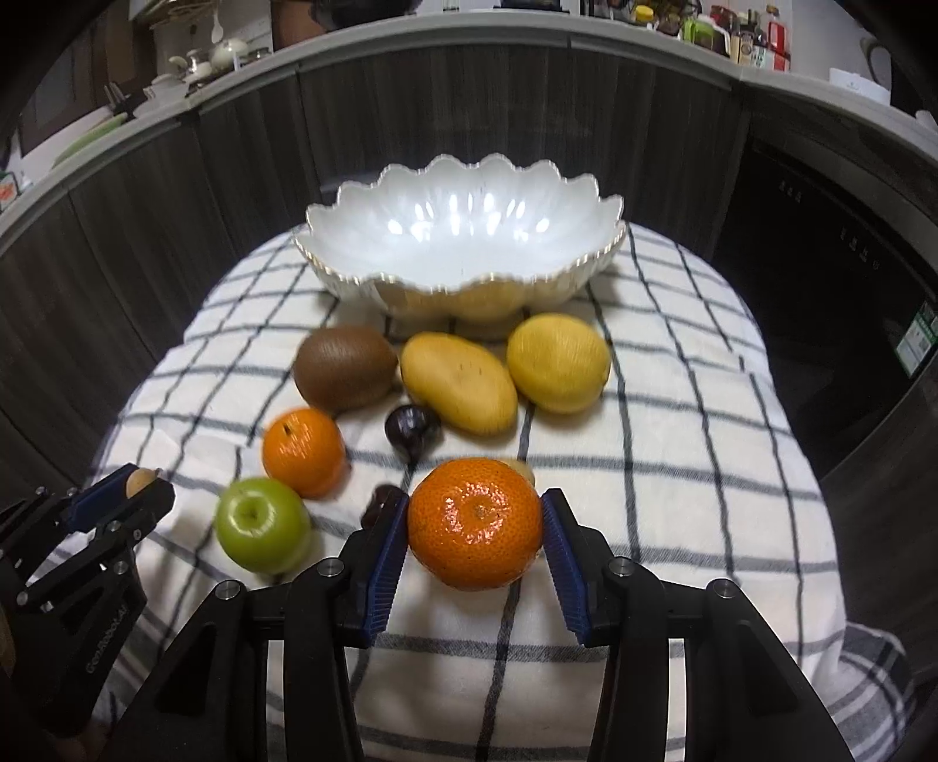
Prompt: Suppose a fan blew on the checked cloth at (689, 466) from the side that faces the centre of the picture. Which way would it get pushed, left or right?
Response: right

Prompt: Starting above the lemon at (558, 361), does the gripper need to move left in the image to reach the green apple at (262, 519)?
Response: yes

